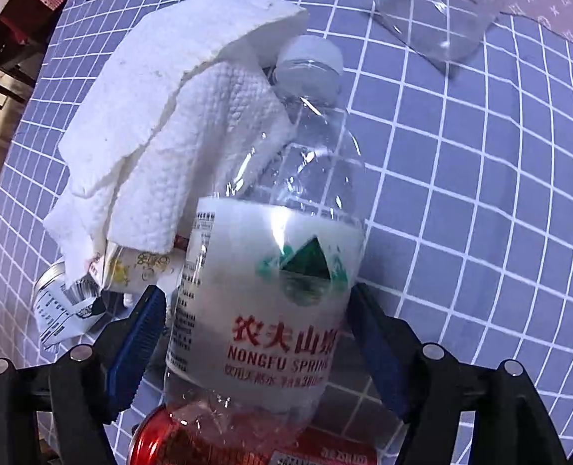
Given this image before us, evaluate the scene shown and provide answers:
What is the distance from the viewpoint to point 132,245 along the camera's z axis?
109 millimetres

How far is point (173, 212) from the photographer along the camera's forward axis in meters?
0.112

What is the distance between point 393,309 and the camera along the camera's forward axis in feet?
0.459

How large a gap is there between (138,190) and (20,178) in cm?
23.7

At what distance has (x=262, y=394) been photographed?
0.096 meters

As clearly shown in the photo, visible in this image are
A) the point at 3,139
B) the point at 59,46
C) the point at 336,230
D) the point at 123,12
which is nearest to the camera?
the point at 336,230

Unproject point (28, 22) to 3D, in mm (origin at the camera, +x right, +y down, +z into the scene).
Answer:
(-1019, -845, 676)

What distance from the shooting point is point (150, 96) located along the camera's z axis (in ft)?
0.347

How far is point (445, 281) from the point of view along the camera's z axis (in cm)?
13.6

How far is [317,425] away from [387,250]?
0.098m

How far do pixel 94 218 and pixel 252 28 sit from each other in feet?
0.333

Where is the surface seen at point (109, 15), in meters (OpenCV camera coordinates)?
(-0.175, -0.221, 0.215)

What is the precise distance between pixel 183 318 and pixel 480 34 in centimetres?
23.3

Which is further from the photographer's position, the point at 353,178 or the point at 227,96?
the point at 353,178

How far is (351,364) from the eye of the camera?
0.463 ft

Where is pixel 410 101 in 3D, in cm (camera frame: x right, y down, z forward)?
(7.0, -7.0, 14.8)

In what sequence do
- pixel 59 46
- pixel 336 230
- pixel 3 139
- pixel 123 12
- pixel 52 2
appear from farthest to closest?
pixel 3 139 > pixel 52 2 > pixel 59 46 > pixel 123 12 > pixel 336 230

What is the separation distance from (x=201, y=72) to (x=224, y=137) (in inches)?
1.23

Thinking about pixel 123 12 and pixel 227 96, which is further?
pixel 123 12

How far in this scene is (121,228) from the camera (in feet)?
0.355

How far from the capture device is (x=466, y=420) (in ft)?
0.401

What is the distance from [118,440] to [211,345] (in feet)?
0.540

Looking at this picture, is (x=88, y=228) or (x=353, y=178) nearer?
(x=88, y=228)
